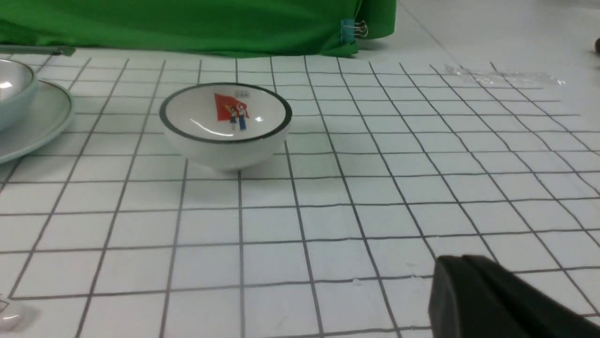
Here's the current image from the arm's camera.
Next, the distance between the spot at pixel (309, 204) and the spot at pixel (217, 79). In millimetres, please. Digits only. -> 269
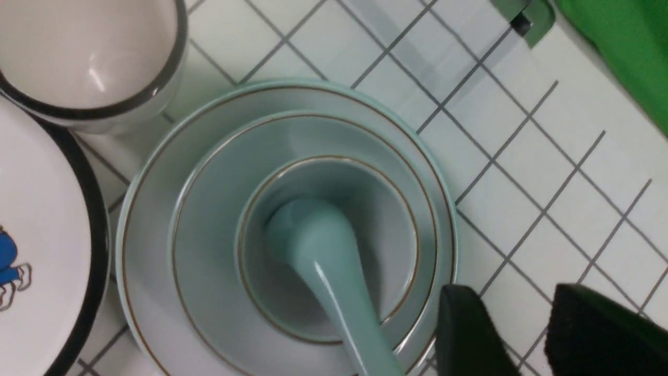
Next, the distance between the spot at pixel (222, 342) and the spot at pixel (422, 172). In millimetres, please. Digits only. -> 138
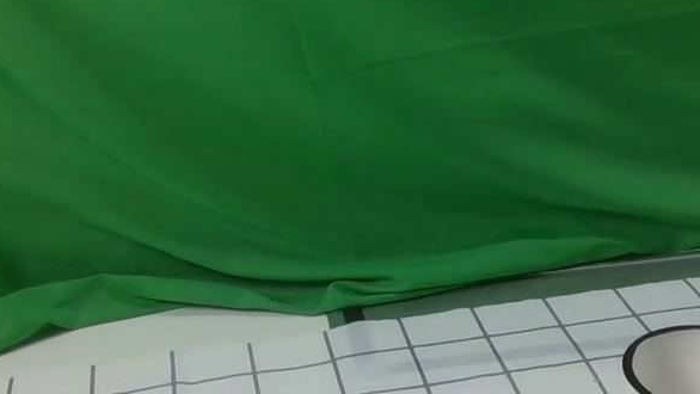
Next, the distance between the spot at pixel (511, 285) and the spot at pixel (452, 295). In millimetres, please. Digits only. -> 42
